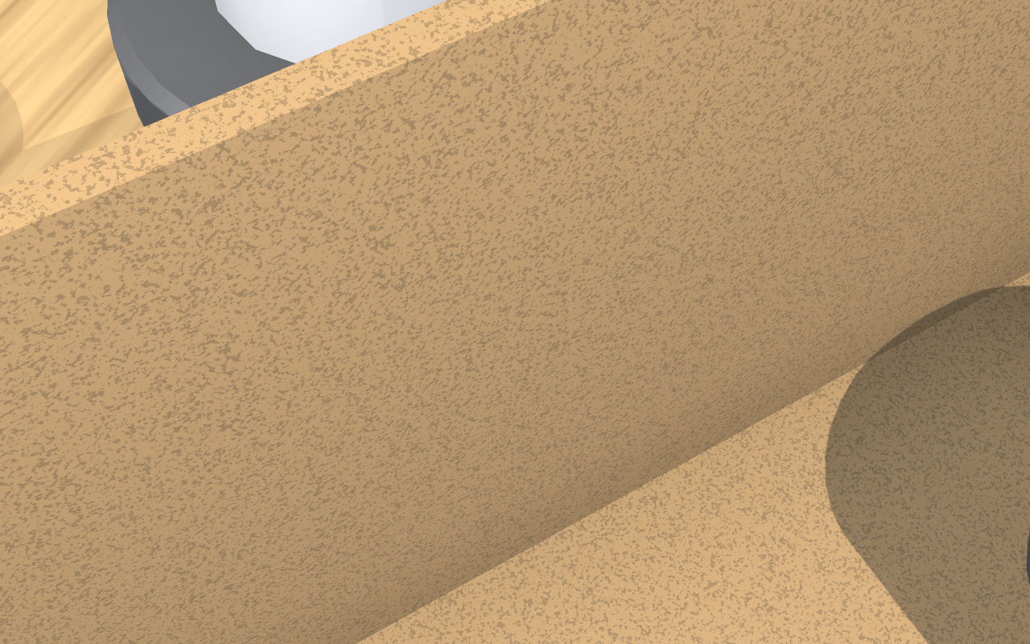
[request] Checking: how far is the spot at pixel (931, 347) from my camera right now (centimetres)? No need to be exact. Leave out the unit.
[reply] 35
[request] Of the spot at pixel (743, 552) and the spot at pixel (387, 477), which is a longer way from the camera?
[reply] spot at pixel (743, 552)
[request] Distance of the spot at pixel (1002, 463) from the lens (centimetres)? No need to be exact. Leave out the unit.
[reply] 33
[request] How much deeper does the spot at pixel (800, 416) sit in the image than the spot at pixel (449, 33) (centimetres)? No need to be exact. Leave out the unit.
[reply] 16
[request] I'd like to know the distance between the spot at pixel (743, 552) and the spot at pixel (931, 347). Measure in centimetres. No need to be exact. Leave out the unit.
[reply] 8
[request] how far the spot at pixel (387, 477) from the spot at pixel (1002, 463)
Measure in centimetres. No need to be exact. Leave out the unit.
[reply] 16
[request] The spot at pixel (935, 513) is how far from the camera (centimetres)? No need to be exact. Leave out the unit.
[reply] 32
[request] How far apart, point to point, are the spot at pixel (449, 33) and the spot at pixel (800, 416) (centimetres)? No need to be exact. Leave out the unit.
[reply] 19
